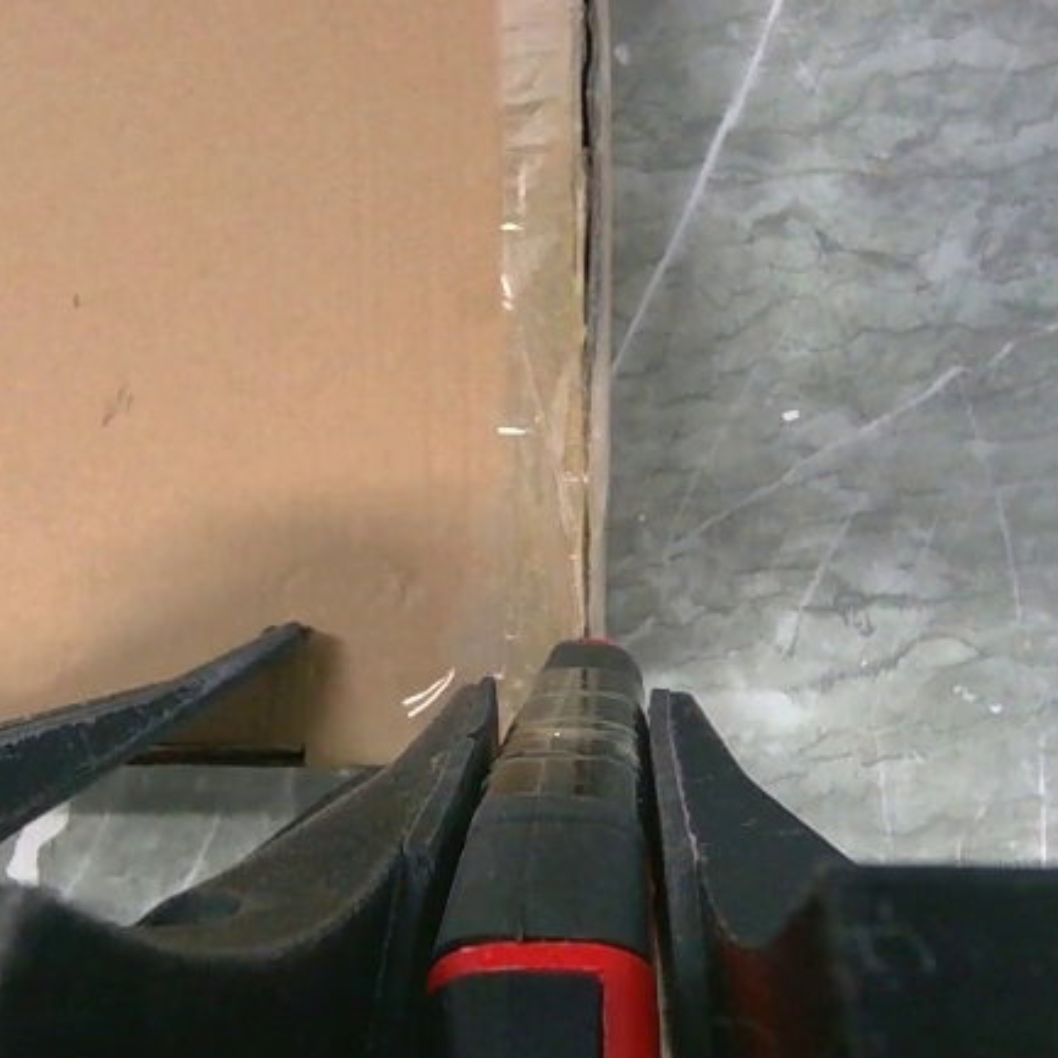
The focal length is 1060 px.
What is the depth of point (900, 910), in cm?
3.4
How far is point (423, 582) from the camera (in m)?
0.229
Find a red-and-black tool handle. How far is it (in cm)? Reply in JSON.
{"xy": [541, 1049], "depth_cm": 7.3}
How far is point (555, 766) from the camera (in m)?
0.111
